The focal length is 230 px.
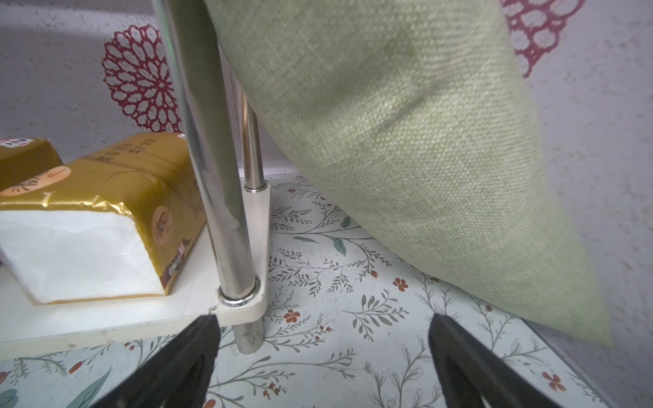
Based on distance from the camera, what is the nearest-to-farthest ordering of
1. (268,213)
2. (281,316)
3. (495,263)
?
1. (495,263)
2. (281,316)
3. (268,213)

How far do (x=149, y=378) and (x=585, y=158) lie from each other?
365 mm

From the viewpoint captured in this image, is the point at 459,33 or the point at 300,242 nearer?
the point at 459,33

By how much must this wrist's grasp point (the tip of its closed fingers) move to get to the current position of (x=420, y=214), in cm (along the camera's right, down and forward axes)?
(5.4, -4.3, 3.3)

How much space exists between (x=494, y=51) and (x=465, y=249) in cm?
10.0

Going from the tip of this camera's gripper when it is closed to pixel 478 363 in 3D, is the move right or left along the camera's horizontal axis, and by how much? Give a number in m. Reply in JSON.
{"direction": "right", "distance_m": 0.046}

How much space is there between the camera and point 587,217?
232 millimetres

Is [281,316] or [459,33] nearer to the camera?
[459,33]

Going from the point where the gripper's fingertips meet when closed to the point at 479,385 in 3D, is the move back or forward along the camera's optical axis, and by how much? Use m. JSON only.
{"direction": "back", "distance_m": 0.027}

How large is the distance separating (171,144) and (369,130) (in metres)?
0.20

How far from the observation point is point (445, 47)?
0.08m

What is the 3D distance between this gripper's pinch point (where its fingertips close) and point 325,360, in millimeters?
130

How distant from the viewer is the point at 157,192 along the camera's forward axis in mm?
159

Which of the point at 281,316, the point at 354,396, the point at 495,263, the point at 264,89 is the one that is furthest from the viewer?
the point at 281,316

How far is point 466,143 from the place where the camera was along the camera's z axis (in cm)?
9.9

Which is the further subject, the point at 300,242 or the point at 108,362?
the point at 300,242

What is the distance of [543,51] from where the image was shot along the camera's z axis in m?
0.25

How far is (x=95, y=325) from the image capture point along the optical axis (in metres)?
0.15

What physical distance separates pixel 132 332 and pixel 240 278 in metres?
0.08

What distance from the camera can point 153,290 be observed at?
163 millimetres

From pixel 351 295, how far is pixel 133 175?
0.723 feet

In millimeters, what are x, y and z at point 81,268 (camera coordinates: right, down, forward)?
(-155, 41, 146)

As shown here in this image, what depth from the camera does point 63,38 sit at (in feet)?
1.19

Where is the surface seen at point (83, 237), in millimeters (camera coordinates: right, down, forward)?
(-144, 21, 136)

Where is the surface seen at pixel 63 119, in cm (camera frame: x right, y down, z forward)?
(-46.5, -13.3, 40.6)

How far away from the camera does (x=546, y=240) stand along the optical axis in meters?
0.15
